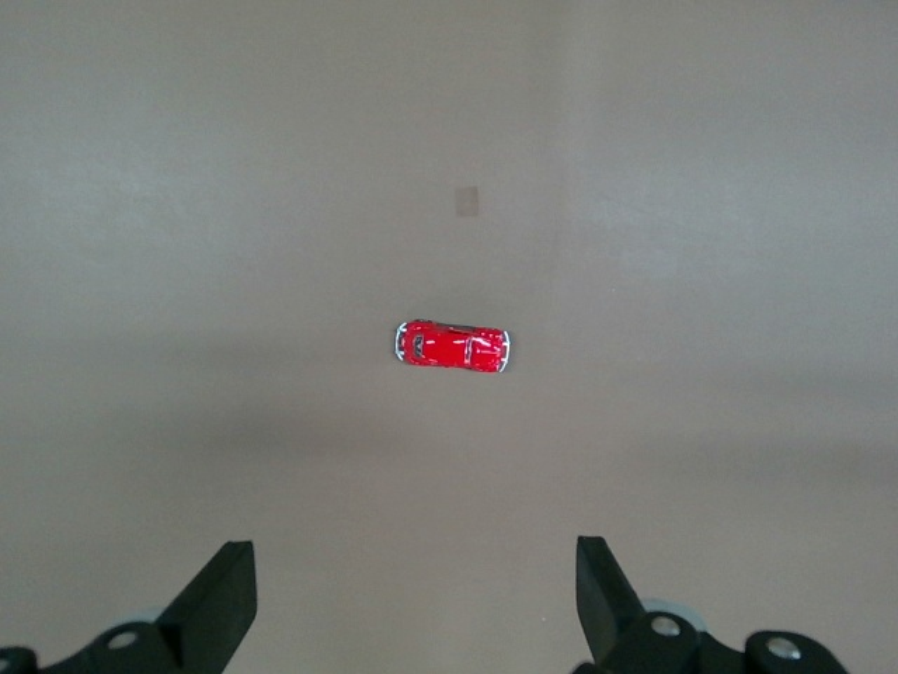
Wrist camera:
### Work out how far the gripper fingertips are from the car. In centimeters, please. Round it.
39 cm

